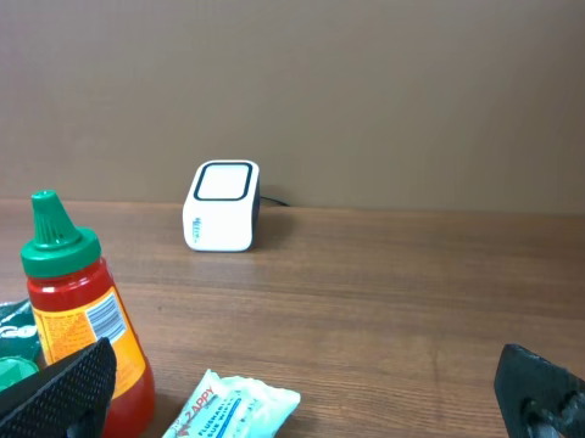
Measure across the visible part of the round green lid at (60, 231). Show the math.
Actual size ≈ 4.1 cm
Opposite edges: (60, 203), (60, 275)
Size in pixels = 275 - 203 = 72 px
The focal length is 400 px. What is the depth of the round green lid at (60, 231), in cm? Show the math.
Distance from the camera = focal length × actual size / size in pixels = 400 × 4.1 / 72 = 22.8 cm
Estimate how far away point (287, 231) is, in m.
0.568
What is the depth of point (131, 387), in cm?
25.8
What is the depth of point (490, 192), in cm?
59.9
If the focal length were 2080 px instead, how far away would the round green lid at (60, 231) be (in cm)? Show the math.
Distance from the camera = focal length × actual size / size in pixels = 2080 × 4.1 / 72 = 118.4 cm
